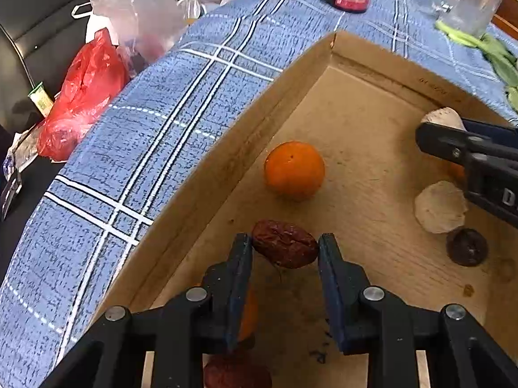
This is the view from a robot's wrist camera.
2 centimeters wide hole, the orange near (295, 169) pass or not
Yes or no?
No.
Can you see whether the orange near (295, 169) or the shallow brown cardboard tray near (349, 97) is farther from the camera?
The shallow brown cardboard tray.
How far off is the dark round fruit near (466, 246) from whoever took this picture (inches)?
5.4 inches.
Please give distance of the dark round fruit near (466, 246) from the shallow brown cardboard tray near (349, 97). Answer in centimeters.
14.4 centimeters.
